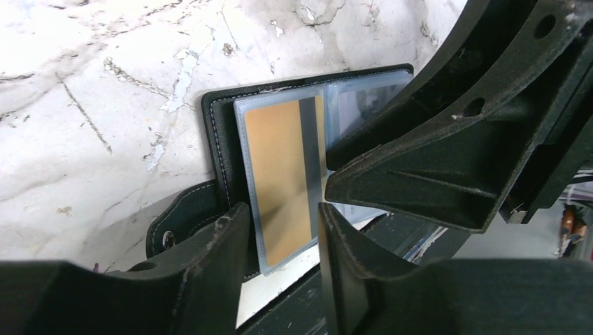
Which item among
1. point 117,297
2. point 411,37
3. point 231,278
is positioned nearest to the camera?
point 117,297

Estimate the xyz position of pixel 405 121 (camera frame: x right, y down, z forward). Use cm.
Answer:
(5.9, -2.7, 16.7)

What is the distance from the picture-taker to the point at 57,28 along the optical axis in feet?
0.333

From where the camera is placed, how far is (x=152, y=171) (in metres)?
0.130

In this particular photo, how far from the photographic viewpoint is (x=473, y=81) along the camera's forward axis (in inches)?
6.03

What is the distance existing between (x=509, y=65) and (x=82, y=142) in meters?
0.161

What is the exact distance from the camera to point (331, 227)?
0.351 feet

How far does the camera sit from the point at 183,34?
12.6 cm

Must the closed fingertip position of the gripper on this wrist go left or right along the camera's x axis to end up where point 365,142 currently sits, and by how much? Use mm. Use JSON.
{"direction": "right", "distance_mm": 45}

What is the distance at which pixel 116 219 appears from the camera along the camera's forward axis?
0.125m

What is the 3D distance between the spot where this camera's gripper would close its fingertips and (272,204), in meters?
0.014

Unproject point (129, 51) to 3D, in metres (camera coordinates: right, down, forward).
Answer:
(-0.066, -0.046, 0.116)

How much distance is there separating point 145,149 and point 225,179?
3.7 centimetres

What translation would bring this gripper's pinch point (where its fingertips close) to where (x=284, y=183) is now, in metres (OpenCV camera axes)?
(-0.001, -0.012, 0.015)

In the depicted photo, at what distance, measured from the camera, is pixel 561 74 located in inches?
4.07

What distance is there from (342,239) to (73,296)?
2.85 inches

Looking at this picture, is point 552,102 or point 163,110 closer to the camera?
point 552,102

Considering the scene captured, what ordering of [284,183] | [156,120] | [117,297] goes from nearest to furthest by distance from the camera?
1. [117,297]
2. [156,120]
3. [284,183]

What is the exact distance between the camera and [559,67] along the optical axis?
0.104m

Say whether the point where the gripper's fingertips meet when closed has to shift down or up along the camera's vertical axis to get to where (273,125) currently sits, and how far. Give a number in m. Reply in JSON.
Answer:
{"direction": "up", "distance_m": 0.041}

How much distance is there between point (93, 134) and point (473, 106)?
149mm

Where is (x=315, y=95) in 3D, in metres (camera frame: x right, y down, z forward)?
(0.009, -0.042, 0.166)

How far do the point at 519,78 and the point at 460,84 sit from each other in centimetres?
5.2

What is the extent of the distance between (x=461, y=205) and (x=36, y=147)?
0.598 feet

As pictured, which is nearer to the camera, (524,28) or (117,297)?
(117,297)

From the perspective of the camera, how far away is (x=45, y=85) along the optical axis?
10.3 cm

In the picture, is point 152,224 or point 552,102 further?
point 152,224
